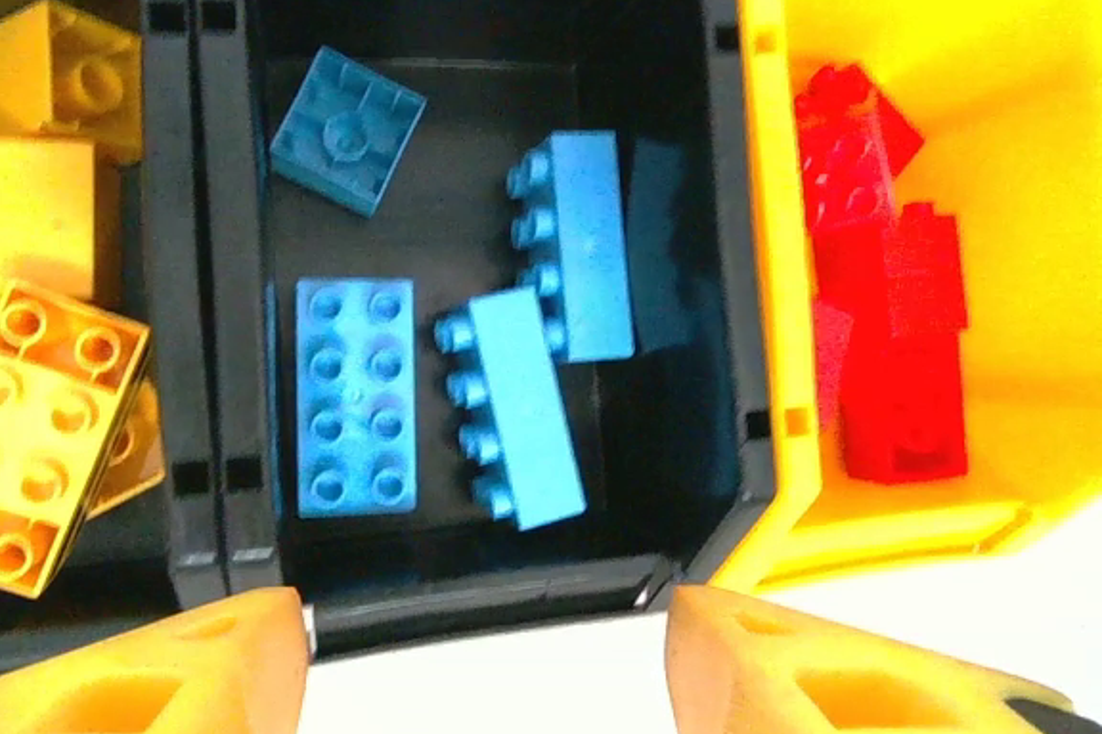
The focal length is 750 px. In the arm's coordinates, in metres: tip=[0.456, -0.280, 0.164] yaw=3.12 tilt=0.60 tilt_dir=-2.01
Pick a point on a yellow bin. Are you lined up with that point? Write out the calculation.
Yellow bin: at (972, 25)
Where the gripper would land if lowered straight down: (370, 513)
Offset right in the image ≈ 0.173 m
Offset up in the image ≈ 0.142 m
Image right, in the arm's axes = (cos(yaw), sin(yaw)) = (cos(3.12), sin(3.12)) = (-1.000, 0.022)
Image up, in the arm's axes = (-sin(yaw), cos(yaw)) = (-0.022, -1.000)
Move = offset right · image right + offset up · image up = 0.173 · (-1.000, 0.022) + 0.142 · (-0.022, -1.000) = (-0.176, -0.138) m
Goal = tip + move = (0.456, -0.280) + (-0.176, -0.138) = (0.280, -0.418) m
Length of the move = √((-0.176)² + (-0.138)²) = 0.224 m
Lined up (within 0.02 m)? 0.224 ≥ 0.02, so no
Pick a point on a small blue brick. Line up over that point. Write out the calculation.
Small blue brick: at (351, 322)
Where the gripper would land if lowered straight down: (370, 513)
Offset right in the image ≈ -0.006 m
Offset up in the image ≈ 0.052 m
Image right, in the arm's axes = (cos(yaw), sin(yaw)) = (cos(3.12), sin(3.12)) = (-1.000, 0.022)
Image up, in the arm's axes = (-sin(yaw), cos(yaw)) = (-0.022, -1.000)
Move = offset right · image right + offset up · image up = -0.006 · (-1.000, 0.022) + 0.052 · (-0.022, -1.000) = (0.005, -0.052) m
Goal = tip + move = (0.456, -0.280) + (0.005, -0.052) = (0.461, -0.332) m
Length of the move = √(0.005² + (-0.052)²) = 0.052 m
Lined up to begin with (within 0.02 m)? 0.052 ≥ 0.02, so no
